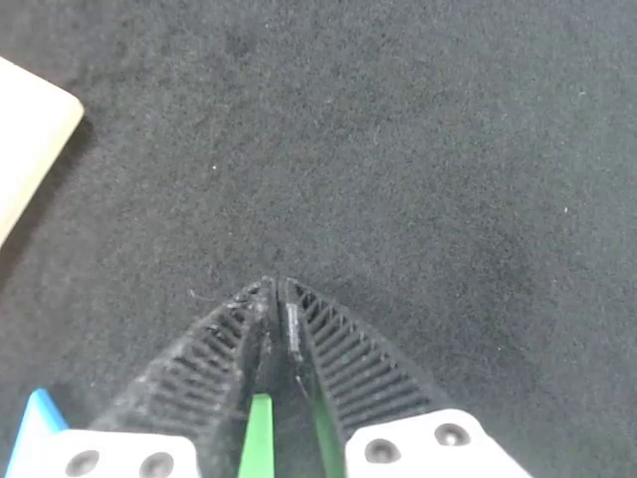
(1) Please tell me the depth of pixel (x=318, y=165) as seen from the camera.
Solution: 153 mm
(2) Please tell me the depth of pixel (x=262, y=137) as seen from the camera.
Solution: 149 mm
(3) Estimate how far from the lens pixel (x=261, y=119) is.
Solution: 150 mm
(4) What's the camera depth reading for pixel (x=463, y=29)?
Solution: 175 mm
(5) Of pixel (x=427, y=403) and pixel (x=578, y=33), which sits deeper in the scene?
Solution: Pixel (x=578, y=33)
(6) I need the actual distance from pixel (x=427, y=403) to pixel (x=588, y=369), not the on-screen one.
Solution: 115 mm
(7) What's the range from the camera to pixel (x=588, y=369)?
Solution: 168 mm
